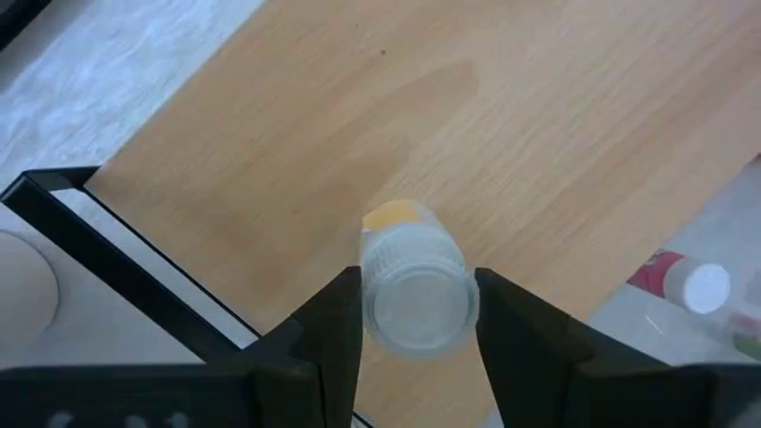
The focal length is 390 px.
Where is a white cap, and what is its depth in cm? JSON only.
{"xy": [696, 281], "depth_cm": 27.0}
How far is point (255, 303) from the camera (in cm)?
16.3
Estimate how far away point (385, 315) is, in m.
0.100
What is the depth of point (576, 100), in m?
0.164
